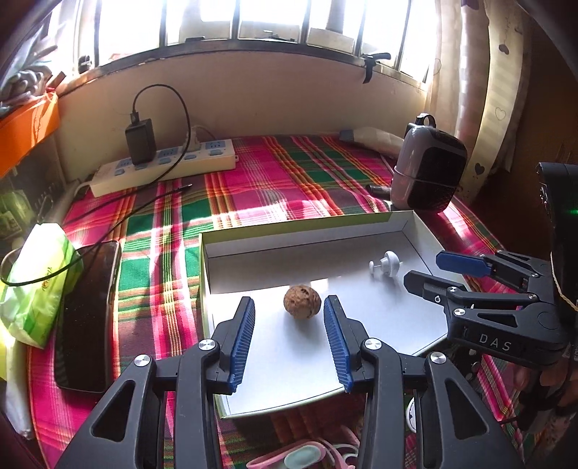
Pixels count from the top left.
the walnut breadth = 1.1 in
the walnut depth (from camera) = 6.4 in
